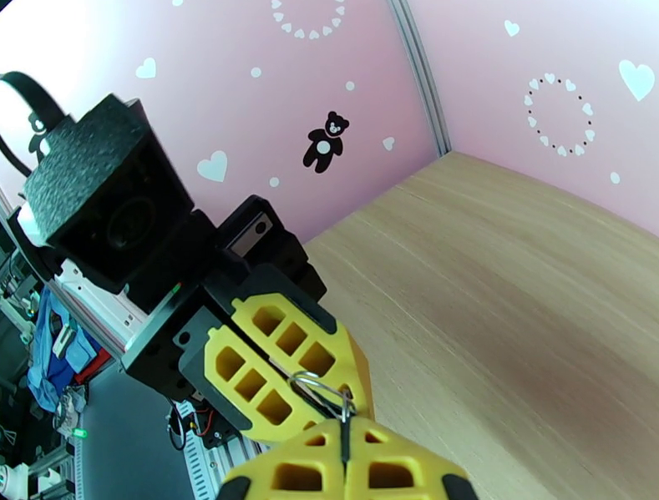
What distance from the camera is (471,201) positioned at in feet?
2.22

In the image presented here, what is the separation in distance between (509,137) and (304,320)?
0.75 meters

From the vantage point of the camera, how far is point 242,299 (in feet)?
0.42

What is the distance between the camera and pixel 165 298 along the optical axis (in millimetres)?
138

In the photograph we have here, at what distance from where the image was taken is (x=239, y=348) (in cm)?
11.9

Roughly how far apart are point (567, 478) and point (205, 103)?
2.776 feet

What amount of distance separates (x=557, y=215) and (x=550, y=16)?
14.90 inches

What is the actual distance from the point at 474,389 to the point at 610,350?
0.20m

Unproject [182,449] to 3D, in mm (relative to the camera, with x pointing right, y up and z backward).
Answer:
(-242, -318, -460)

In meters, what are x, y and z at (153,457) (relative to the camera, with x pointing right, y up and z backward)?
(-0.311, -0.353, -0.466)

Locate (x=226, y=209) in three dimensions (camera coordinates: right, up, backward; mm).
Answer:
(-224, 90, -745)

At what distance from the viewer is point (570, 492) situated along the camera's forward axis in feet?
0.75

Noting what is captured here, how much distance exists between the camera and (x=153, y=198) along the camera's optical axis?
94 millimetres

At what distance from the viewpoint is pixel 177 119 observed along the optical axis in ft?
2.06

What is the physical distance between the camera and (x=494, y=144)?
0.74 meters

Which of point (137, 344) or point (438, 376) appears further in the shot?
point (438, 376)

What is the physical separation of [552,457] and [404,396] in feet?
0.70

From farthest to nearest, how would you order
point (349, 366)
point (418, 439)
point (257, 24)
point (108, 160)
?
point (257, 24)
point (418, 439)
point (349, 366)
point (108, 160)

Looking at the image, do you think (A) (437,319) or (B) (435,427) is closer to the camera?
(B) (435,427)

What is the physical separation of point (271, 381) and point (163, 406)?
22.99 inches

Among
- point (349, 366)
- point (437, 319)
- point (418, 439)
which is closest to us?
point (349, 366)

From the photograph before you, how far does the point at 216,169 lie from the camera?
70.4cm
